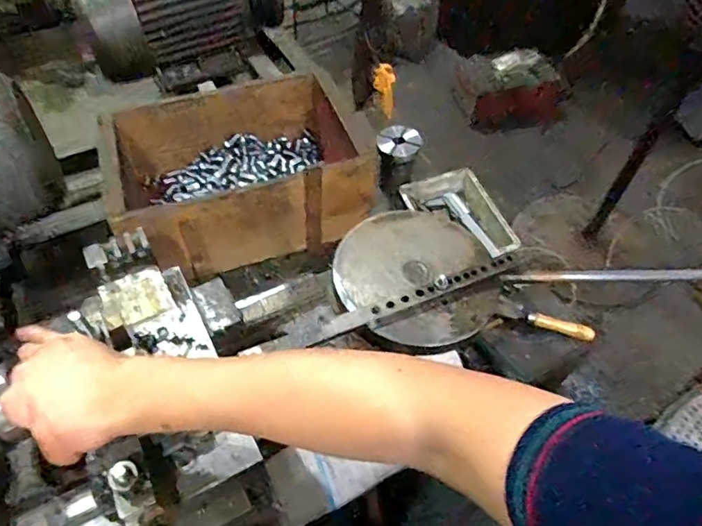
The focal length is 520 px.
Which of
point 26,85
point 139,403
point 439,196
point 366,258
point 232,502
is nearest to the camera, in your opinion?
point 139,403

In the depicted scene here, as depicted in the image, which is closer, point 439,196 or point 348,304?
point 348,304

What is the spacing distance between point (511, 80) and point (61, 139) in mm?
1633

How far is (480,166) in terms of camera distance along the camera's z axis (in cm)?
216.1

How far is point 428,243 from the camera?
628mm

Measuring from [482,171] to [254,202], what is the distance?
1.65 meters

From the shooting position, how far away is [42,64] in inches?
40.52

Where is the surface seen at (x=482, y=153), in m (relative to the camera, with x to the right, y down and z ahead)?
(0.541, -0.452, 2.159)

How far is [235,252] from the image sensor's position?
74.1cm

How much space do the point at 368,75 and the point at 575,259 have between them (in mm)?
1207

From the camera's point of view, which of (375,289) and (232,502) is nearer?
(232,502)

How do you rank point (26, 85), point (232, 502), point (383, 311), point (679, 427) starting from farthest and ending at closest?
point (26, 85) > point (679, 427) > point (383, 311) > point (232, 502)

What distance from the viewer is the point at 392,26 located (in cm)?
240.2

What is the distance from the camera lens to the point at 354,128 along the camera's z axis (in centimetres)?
102.1

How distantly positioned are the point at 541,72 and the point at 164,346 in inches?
79.97

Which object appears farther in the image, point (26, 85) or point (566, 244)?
point (566, 244)

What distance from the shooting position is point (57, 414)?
34.4 cm

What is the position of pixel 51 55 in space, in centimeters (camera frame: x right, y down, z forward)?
(-61.7, -42.7, 103.2)

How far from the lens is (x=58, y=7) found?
1.01 metres

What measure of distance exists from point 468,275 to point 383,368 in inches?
11.92

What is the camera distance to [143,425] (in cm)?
33.5

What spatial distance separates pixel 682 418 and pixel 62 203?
0.86 m

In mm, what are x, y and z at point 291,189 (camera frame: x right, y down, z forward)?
(-81, -99, 694)
